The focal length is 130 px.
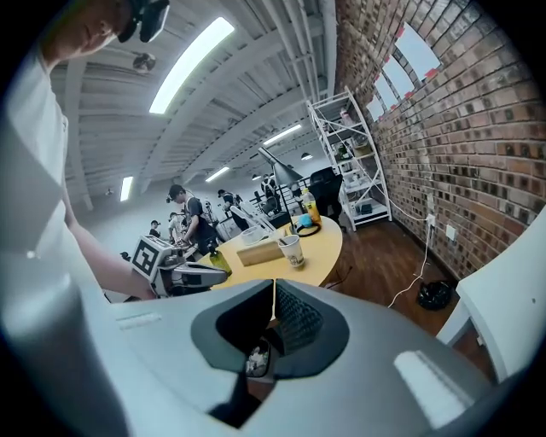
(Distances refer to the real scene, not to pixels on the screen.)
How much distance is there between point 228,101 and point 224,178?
10.274ft

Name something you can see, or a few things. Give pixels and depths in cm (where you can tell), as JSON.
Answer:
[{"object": "brick wall", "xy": [461, 154]}, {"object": "wooden tissue box", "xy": [258, 252], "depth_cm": 54.7}, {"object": "white cable", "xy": [424, 262]}, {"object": "round yellow table", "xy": [321, 252], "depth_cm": 45.5}, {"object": "paper cup", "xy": [293, 250], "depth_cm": 41.1}, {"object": "white slab", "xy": [512, 299]}]

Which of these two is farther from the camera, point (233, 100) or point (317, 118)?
point (233, 100)

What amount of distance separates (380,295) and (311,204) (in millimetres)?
921

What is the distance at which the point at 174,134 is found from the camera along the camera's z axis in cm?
210.4

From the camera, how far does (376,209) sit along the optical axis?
1722 mm

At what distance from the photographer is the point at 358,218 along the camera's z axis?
68.93 inches

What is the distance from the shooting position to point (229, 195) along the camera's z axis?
3580mm

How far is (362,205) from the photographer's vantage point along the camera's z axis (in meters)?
1.856

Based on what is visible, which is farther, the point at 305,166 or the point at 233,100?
the point at 305,166

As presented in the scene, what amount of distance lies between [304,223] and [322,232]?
0.151 metres

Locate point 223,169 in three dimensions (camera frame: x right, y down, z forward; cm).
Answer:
(-192.8, -180.7, 456.5)

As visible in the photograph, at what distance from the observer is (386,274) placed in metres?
0.881

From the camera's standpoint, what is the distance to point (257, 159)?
4.488 m

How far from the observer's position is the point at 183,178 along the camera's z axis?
4180 millimetres

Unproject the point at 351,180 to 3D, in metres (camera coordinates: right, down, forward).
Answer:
(1.198, -0.564, 1.790)

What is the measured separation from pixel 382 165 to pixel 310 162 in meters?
2.844

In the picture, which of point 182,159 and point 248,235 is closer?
point 248,235
